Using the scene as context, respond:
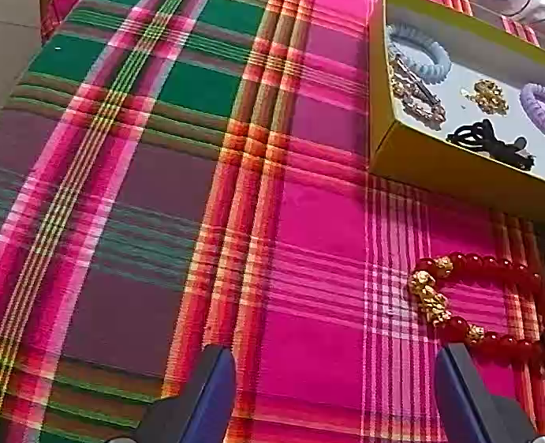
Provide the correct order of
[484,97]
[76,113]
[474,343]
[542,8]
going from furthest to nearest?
[542,8]
[484,97]
[76,113]
[474,343]

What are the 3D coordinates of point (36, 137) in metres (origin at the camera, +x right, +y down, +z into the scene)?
(-0.105, -0.036, 0.194)

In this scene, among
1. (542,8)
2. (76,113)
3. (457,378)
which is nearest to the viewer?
(457,378)

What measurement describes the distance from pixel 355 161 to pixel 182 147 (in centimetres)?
8.3

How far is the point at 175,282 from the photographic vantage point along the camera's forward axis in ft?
0.574

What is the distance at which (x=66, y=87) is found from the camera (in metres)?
0.216

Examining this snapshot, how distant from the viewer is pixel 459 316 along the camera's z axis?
0.613 feet

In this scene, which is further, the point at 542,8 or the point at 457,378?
the point at 542,8

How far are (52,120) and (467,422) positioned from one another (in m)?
0.201

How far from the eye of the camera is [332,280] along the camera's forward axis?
191 millimetres

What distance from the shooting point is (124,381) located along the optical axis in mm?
150

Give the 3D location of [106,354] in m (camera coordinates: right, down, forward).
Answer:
(-0.057, 0.044, 0.153)

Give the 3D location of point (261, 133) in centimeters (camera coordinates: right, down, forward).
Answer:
(-0.6, -4.2, 22.8)

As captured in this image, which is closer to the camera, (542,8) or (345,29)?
(345,29)

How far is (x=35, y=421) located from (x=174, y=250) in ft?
0.269

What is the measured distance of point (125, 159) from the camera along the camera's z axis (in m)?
0.200

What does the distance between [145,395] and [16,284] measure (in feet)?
0.202

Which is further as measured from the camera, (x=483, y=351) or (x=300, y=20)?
(x=300, y=20)

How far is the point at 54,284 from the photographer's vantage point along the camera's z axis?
162mm

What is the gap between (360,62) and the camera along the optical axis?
0.936 ft

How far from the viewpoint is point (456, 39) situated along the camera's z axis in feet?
1.025

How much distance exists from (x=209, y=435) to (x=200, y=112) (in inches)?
6.46

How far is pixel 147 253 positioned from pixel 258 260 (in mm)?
43
